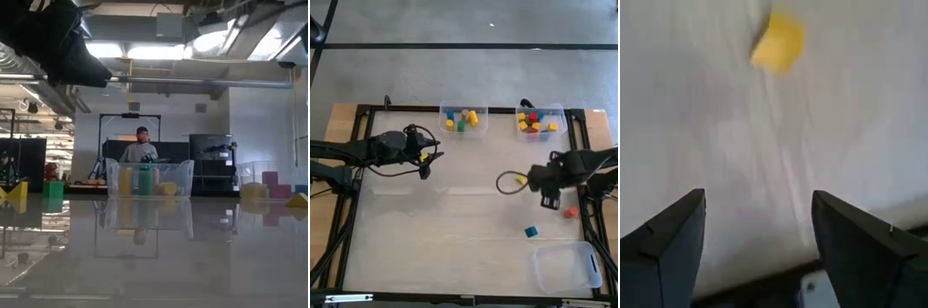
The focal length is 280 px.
aim check on the small solid block seen at (x=777, y=40), tolerance 2.8 centimetres
Format: JSON
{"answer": false}
Along the approach vector, what's the offset from the TCP to the small solid block seen at (x=777, y=40), in centimetres? Format: JSON
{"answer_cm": 12.3}
